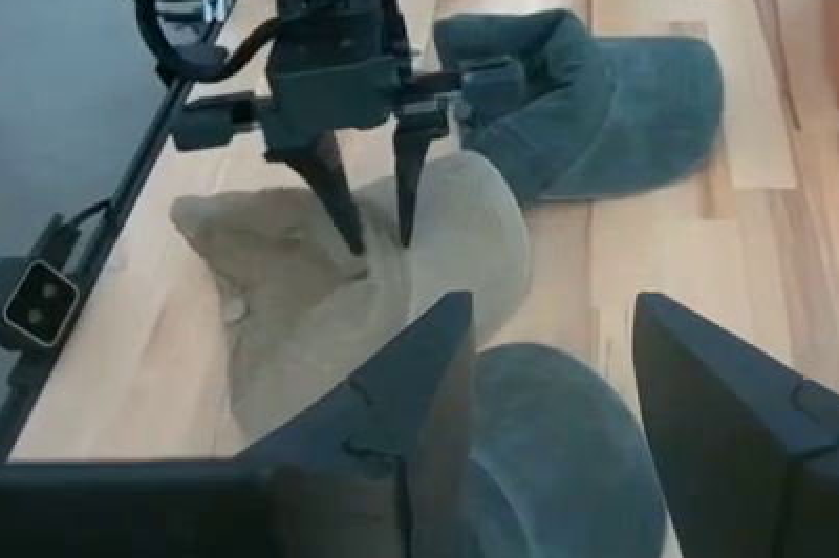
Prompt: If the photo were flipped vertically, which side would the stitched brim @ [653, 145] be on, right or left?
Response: right

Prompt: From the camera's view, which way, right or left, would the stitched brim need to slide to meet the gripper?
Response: left

